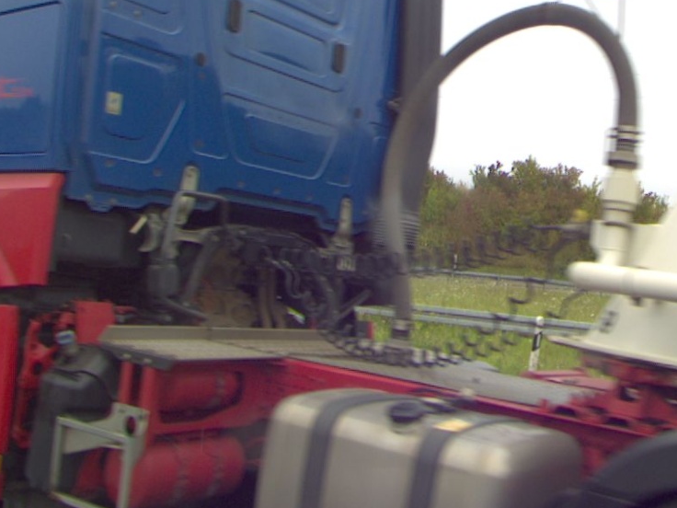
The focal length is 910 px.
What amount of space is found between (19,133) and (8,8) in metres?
0.56

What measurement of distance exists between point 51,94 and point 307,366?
4.85 ft

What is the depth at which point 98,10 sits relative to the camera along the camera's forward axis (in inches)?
148

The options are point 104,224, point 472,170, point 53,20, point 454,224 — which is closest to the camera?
point 104,224

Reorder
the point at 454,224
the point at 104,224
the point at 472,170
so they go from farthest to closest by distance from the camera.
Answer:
the point at 454,224 > the point at 472,170 > the point at 104,224

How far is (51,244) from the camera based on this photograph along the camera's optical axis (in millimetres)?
3832

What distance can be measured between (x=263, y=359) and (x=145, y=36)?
1314mm

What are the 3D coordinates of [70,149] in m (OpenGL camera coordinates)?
(-1.03, 0.39, -3.80)

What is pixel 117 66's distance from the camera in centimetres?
366

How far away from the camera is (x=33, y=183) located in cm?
396

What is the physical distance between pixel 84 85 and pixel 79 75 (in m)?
0.05

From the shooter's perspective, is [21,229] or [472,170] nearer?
[21,229]

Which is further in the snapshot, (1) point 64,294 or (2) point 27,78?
(2) point 27,78

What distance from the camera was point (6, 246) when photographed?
13.3ft

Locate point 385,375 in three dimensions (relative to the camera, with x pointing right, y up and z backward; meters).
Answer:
(0.21, -0.49, -3.82)

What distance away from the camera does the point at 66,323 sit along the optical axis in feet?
12.2

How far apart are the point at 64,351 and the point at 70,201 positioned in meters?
0.56

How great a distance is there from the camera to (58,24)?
3917 millimetres

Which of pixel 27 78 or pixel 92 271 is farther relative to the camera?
pixel 27 78

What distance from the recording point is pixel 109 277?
3590 mm

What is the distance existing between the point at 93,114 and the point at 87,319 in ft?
2.54

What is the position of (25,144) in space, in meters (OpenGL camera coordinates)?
(-1.26, 0.43, -4.00)

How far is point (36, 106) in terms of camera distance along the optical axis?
398cm
